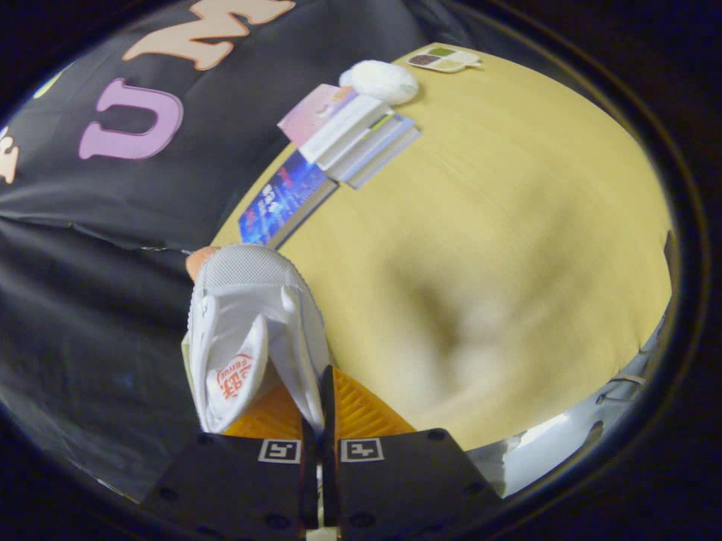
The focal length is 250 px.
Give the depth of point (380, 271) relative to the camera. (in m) Approx. 0.346 m
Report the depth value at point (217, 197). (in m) Approx. 0.688 m
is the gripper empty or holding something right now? holding a white shoe
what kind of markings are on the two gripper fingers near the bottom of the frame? black and white square tags
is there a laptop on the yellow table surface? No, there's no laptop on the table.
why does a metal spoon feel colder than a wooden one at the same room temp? Metal conducts heat away from your hand faster than wood does.
